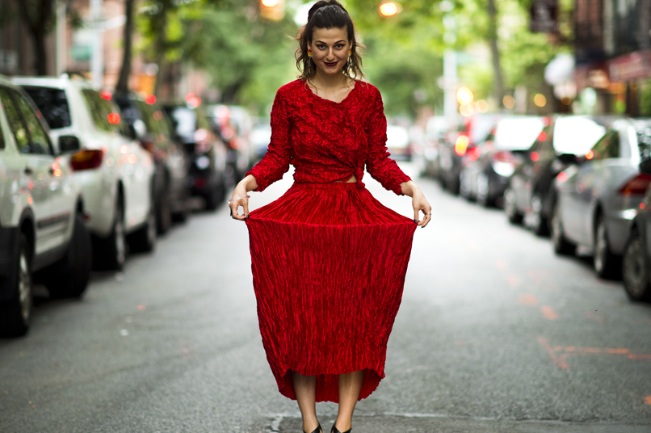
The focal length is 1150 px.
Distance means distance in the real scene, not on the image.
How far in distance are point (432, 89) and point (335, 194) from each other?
70670 mm

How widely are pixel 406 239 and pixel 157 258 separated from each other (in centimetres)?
881

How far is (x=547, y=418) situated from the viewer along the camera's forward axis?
5.78m

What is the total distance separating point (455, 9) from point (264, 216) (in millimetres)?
32751

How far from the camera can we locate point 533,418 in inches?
227

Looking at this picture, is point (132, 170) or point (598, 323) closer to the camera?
point (598, 323)

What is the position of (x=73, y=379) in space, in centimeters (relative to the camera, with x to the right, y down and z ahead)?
(-147, 95, 673)

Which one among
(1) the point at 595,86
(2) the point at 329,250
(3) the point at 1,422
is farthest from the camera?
(1) the point at 595,86

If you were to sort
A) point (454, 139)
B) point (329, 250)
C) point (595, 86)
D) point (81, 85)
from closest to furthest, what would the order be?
point (329, 250) < point (81, 85) < point (454, 139) < point (595, 86)

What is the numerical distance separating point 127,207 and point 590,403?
6.99 meters

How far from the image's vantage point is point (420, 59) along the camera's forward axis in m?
71.3

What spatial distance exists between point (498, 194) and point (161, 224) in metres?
7.40

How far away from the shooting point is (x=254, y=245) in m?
4.80

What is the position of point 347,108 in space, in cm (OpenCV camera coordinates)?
(9, -45, 486)

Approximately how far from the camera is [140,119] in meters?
15.6

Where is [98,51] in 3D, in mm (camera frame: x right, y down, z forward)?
(-7514, -5458, 38163)

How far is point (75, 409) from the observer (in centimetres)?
597

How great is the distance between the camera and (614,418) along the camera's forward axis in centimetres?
577

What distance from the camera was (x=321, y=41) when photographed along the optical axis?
15.7 feet

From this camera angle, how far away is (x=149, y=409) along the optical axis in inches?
234

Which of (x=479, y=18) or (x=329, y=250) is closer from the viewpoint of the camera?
(x=329, y=250)

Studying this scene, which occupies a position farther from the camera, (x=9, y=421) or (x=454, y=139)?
(x=454, y=139)

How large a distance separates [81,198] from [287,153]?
6.03 metres
